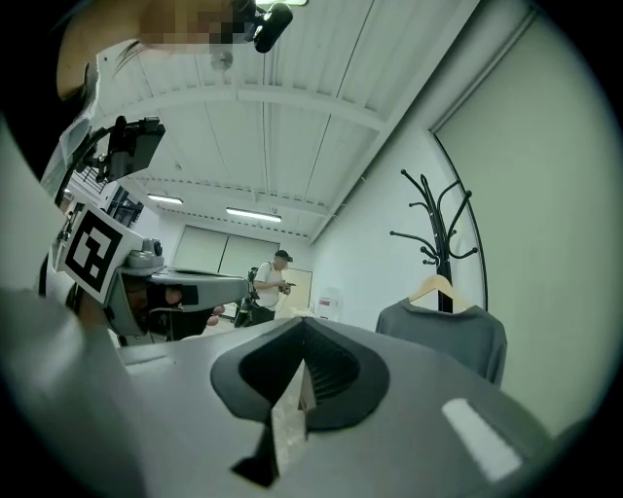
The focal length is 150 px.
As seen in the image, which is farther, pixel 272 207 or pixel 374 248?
pixel 272 207

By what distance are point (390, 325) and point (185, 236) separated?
5.753 m

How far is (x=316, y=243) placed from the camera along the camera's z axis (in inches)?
170.43

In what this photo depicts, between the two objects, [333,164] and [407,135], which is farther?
[333,164]

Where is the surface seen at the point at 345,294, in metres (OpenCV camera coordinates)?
(0.460, 0.643, 1.908)

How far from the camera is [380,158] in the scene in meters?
1.505

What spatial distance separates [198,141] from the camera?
1559 mm

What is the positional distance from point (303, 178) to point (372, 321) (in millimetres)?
2196

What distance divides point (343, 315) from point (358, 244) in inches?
37.75

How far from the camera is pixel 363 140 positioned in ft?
4.806

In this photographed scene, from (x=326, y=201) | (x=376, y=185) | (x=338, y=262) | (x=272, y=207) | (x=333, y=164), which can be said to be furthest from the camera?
(x=272, y=207)

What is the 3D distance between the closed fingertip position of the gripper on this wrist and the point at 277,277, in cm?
187.9

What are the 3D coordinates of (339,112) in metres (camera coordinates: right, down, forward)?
(0.258, -1.230, 1.054)

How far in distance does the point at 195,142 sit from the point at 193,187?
1.239m

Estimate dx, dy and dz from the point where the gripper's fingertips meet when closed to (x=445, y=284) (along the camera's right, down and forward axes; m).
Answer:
(0.441, 0.069, 0.263)

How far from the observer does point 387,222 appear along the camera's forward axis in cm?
127.4

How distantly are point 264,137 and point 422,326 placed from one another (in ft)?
7.407

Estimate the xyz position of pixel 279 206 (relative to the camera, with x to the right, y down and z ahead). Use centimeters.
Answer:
(-61.0, -78.7, 279.2)

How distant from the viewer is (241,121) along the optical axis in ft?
4.391

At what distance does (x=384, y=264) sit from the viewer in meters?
1.239

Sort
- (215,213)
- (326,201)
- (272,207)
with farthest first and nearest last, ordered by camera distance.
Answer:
(215,213), (272,207), (326,201)

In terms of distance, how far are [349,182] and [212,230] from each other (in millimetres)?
4385

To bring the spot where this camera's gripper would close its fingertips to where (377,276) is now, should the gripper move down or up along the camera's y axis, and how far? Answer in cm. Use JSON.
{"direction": "down", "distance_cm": 23.0}

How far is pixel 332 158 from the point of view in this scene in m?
1.799

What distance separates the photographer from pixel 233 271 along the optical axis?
160.53 inches

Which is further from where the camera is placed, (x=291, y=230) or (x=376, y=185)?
(x=291, y=230)

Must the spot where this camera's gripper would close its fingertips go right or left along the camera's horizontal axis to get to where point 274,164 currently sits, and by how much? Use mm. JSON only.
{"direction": "left", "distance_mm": 540}
